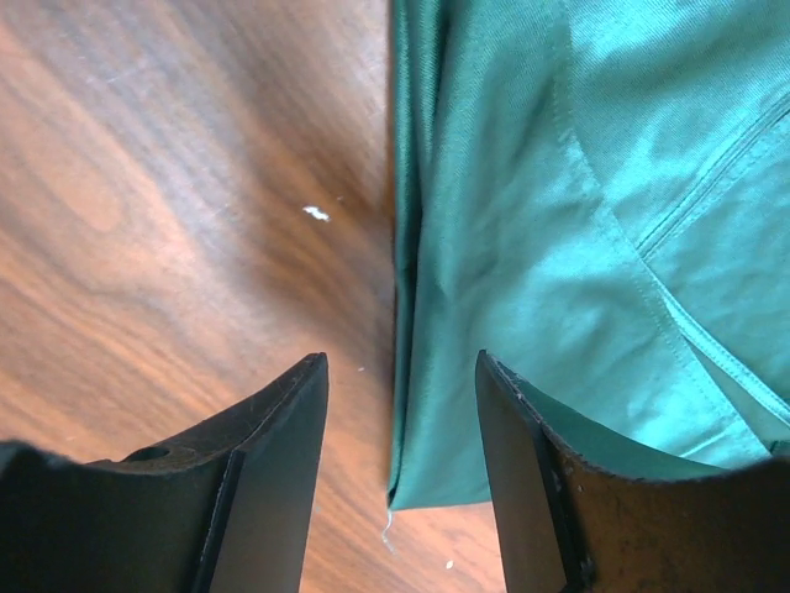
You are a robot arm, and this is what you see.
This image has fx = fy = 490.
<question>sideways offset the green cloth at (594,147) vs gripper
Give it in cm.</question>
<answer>right: 6.8</answer>
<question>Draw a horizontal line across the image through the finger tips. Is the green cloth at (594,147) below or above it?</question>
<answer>above</answer>
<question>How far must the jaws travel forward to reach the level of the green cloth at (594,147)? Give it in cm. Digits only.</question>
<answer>7.0</answer>
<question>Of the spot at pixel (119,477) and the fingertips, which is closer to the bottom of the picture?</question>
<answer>the spot at pixel (119,477)</answer>
